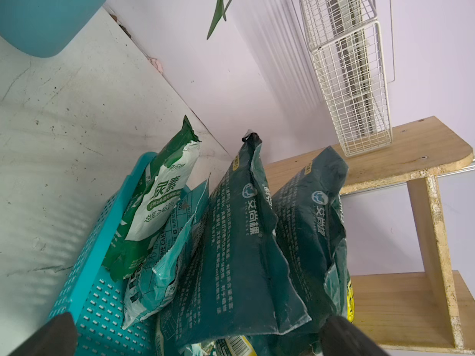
Q: How far is the bag at (161, 184) laterally from where the fingertips are? I need it in cm.
A: 4.4 centimetres to the left
Q: how far do I still have to push forward to be even with the bag at (161, 184)
I need it in cm.
A: 18.4 centimetres
